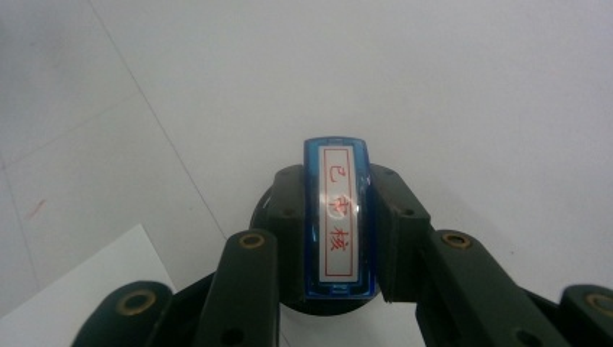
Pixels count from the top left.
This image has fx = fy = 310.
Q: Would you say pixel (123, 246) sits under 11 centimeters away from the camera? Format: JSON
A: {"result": false}
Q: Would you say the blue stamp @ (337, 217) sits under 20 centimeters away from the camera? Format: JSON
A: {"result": true}
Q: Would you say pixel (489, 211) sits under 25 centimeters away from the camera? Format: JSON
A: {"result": true}
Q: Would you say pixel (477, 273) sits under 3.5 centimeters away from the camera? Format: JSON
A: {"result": false}
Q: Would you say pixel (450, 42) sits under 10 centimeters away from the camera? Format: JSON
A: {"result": false}
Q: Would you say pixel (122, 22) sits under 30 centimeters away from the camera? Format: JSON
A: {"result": true}
